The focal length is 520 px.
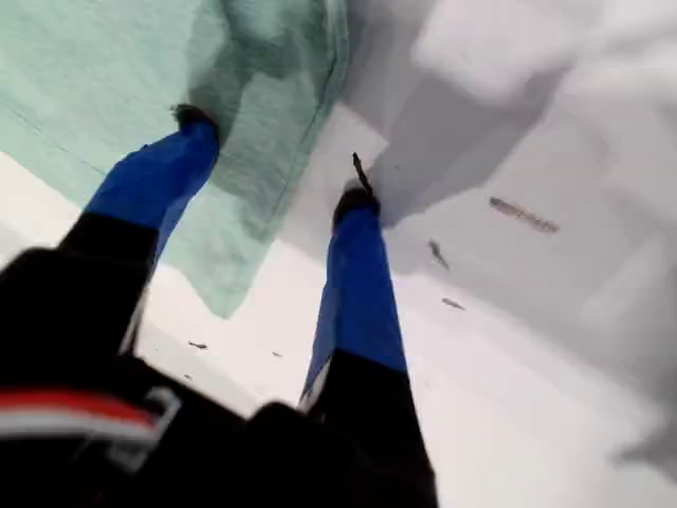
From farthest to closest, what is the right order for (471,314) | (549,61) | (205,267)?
(205,267)
(471,314)
(549,61)

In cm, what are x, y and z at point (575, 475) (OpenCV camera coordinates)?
(8.7, 8.0, 18.9)

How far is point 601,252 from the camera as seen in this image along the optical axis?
0.461 feet

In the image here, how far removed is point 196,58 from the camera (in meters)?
0.171

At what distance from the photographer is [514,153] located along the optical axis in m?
0.139

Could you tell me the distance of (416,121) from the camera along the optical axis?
148 millimetres

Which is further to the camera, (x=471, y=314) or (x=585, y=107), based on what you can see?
(x=471, y=314)

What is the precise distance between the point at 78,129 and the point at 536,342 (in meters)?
0.202

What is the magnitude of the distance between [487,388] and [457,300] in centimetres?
3.9

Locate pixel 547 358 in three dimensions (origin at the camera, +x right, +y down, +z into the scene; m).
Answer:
(0.068, 0.033, 0.168)

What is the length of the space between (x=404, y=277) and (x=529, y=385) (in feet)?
0.183

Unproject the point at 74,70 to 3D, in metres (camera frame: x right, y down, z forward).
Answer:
(-0.102, -0.072, 0.205)

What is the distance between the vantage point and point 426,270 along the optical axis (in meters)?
0.175

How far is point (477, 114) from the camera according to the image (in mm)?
138

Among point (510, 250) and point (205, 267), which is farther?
point (205, 267)

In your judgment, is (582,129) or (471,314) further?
(471,314)

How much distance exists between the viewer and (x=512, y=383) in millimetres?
181

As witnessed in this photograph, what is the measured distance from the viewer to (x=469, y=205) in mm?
153

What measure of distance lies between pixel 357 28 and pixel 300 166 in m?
0.050

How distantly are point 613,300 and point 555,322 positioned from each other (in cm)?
1.9

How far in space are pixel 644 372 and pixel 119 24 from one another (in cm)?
20.1

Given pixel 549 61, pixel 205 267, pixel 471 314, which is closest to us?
pixel 549 61

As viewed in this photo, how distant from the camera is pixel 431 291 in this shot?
0.179m
